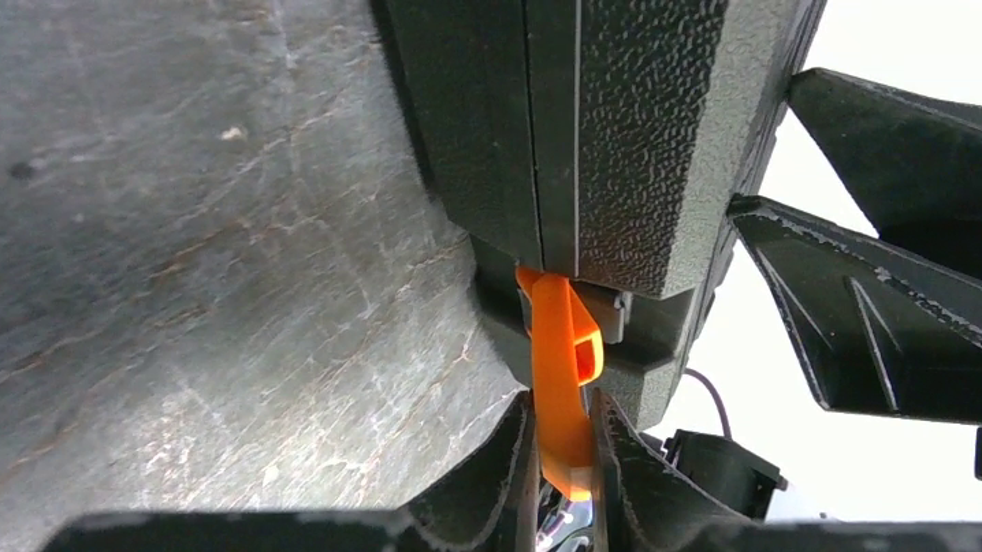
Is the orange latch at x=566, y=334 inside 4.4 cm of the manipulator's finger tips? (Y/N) Y
